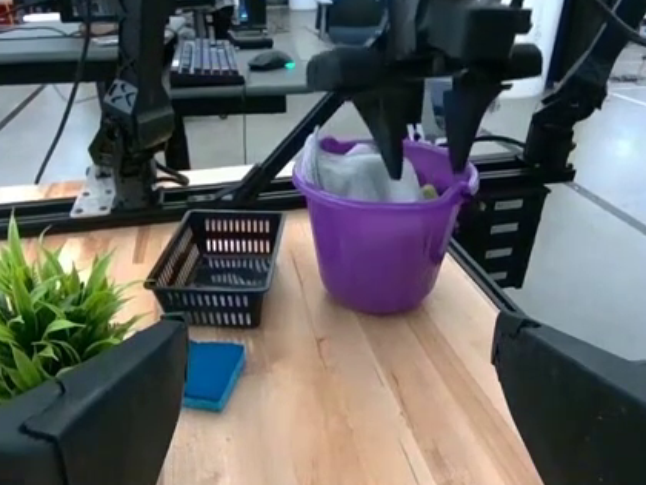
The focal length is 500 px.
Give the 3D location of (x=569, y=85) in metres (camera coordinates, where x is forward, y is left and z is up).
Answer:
(0.691, -0.334, 0.213)

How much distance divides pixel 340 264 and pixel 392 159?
10.8 cm

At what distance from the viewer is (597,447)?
0.077m

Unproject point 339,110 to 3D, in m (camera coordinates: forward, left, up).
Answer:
(0.643, -0.020, 0.170)

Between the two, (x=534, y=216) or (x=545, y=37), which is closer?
(x=534, y=216)

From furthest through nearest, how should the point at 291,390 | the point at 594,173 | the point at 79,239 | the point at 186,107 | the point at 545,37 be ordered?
the point at 545,37 > the point at 594,173 > the point at 186,107 > the point at 79,239 > the point at 291,390

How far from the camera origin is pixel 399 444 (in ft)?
1.160

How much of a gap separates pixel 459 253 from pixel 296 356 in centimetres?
24.8

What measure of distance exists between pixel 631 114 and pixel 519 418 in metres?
4.652

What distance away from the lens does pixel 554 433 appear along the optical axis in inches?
3.46

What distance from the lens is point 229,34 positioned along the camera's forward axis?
1.499 meters

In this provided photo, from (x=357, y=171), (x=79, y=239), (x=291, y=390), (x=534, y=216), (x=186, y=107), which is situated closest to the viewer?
(x=291, y=390)

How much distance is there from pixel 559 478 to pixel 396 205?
32.8 cm

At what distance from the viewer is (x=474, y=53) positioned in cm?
33.6

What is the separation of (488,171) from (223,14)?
41.27 inches

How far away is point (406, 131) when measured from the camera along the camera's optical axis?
15.41 inches

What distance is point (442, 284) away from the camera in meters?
0.529

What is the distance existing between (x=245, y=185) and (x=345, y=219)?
0.272 meters

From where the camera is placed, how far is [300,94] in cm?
107.6

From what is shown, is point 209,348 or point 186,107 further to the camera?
point 186,107

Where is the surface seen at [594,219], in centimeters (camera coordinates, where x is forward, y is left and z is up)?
(248.0, -131.8, 11.2)

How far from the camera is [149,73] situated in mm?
549

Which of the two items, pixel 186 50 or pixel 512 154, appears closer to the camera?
pixel 512 154
